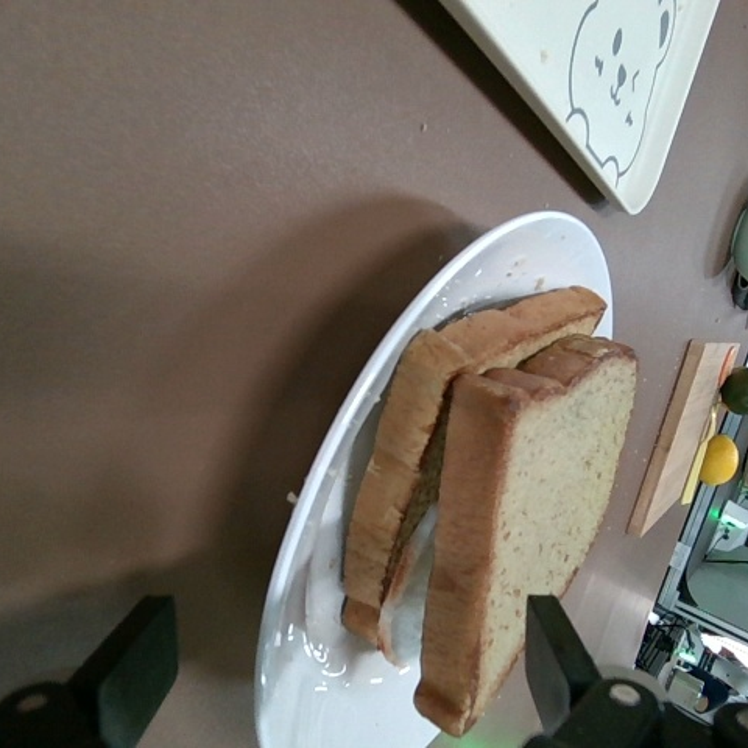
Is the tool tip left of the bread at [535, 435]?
Yep.
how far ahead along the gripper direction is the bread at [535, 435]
Roughly 0.6 centimetres.
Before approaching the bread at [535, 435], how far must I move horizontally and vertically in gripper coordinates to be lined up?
Right 5.0 centimetres and up 4.7 centimetres.
